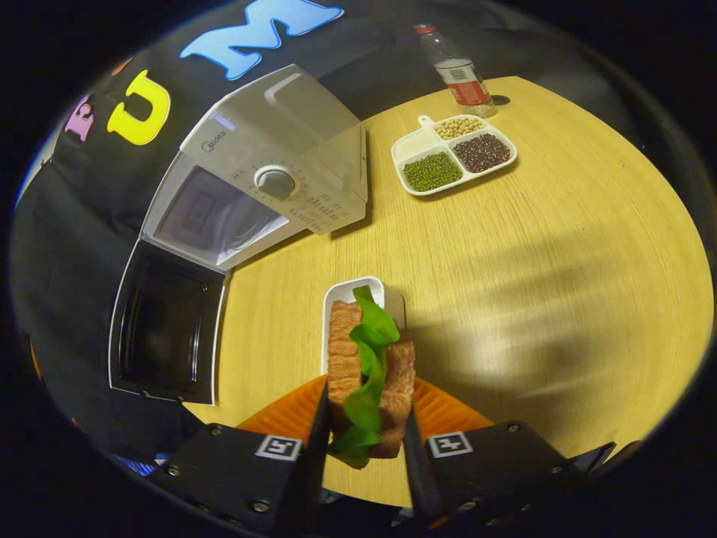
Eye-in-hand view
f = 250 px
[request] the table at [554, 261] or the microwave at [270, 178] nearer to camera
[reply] table
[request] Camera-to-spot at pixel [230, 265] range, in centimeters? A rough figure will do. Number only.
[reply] 50
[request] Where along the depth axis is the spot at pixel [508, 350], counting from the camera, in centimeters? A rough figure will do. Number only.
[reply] 16
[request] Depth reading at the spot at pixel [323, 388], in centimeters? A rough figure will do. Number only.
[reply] 11
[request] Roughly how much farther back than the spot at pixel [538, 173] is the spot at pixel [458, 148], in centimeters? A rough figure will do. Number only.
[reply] 7
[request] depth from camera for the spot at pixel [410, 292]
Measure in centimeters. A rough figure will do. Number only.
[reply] 24
